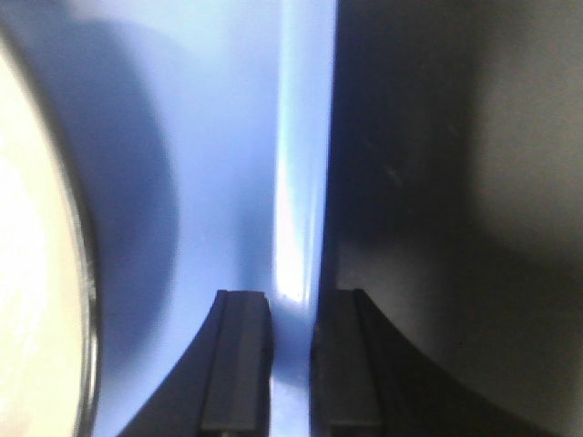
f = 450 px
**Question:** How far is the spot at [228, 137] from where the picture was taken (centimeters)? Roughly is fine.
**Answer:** 13 centimeters

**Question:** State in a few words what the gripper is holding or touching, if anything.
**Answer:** the rim of a blue object

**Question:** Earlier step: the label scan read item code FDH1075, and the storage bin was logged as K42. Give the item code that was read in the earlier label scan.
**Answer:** FDH1075

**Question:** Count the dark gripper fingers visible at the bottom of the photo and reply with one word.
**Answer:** two

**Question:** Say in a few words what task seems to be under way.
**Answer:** gripping a blue object's edge

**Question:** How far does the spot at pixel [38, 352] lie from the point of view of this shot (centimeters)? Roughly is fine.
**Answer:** 13 centimeters

